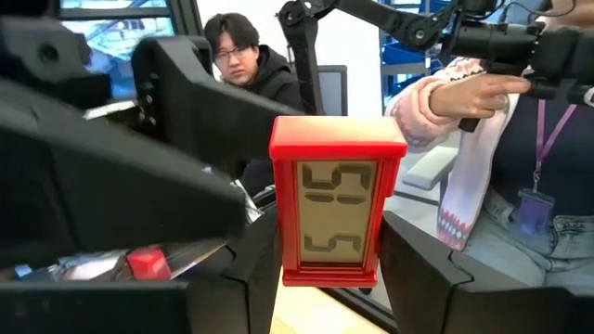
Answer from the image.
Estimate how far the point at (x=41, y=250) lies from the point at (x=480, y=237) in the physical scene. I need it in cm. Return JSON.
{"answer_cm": 98.4}

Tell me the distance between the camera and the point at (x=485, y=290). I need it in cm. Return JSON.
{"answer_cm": 5.2}

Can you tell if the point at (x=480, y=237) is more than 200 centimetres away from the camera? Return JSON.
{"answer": false}

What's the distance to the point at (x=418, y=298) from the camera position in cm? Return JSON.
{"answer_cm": 7.1}

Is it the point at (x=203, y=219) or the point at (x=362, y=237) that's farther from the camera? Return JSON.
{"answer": "point at (x=362, y=237)"}

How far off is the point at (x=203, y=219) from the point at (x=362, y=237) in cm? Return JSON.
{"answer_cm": 5.7}

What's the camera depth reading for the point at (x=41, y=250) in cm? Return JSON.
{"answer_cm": 7.0}

